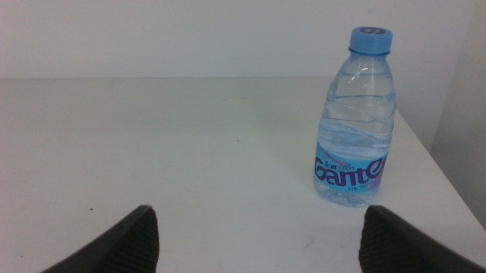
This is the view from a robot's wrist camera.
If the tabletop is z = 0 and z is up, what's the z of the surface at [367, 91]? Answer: 125 mm
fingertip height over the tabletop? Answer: 152 mm
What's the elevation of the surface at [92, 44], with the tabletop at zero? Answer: 59 mm
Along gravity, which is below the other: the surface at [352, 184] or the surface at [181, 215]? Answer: the surface at [181, 215]
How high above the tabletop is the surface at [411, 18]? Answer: 106 mm
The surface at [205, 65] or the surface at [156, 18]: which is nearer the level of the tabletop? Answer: the surface at [205, 65]
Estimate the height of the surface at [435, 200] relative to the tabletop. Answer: 0 mm
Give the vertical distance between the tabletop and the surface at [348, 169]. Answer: 52 mm
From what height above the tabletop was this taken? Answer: 241 mm
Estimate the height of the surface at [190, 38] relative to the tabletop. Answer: 70 mm
